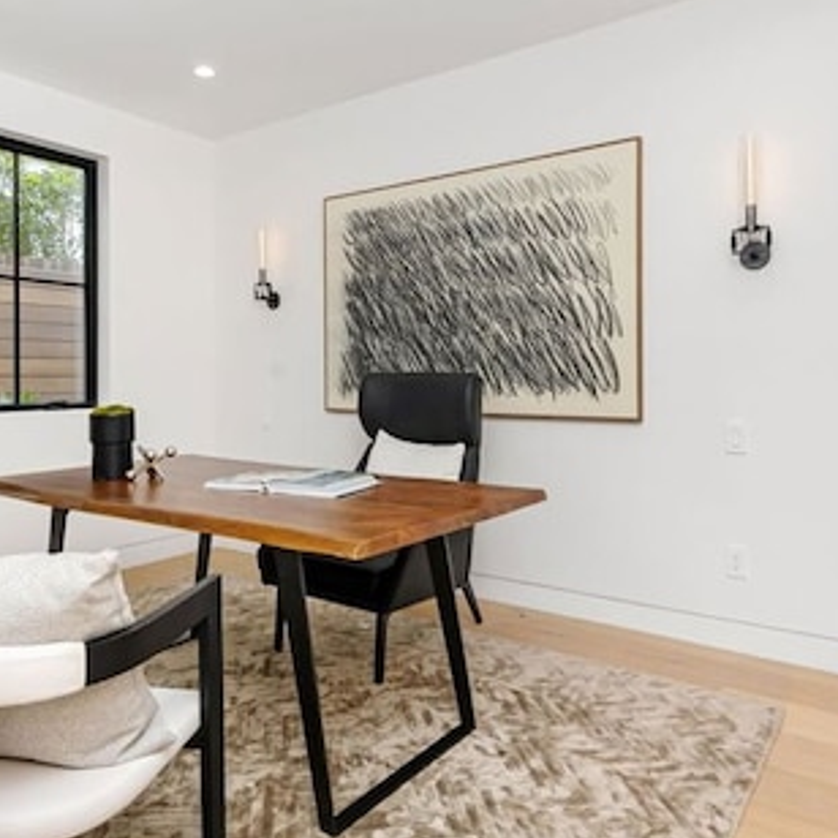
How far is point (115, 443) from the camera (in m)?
2.514
